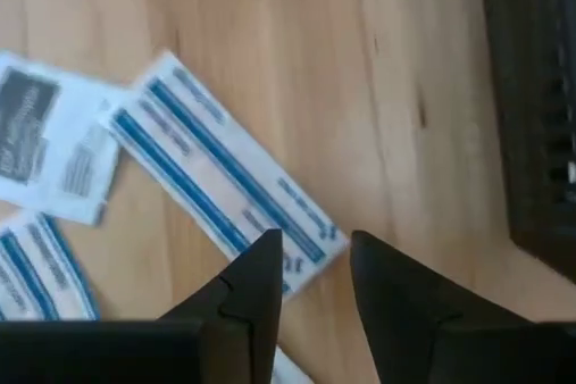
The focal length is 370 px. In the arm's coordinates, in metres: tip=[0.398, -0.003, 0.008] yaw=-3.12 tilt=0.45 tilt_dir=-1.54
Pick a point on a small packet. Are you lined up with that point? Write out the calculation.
Small packet: at (30, 156)
Going straight down, the gripper lands at: (312, 238)
Gap right in the picture ≈ -0.099 m
Gap up in the picture ≈ 0.028 m
Picture right, in the arm's axes = (cos(yaw), sin(yaw)) = (cos(-3.12), sin(-3.12)) = (-1.000, -0.022)
Picture up, in the arm's axes = (-sin(yaw), cos(yaw)) = (0.022, -1.000)
Move = gap right × picture right + gap up × picture up = -0.099 × (-1.000, -0.022) + 0.028 × (0.022, -1.000) = (0.100, -0.026) m
Target = tip + move = (0.398, -0.003) + (0.100, -0.026) = (0.498, -0.029) m
Length of the move = √(0.100² + (-0.026)²) = 0.103 m
Lined up (within 0.02 m)? 0.103 ≥ 0.02, so no
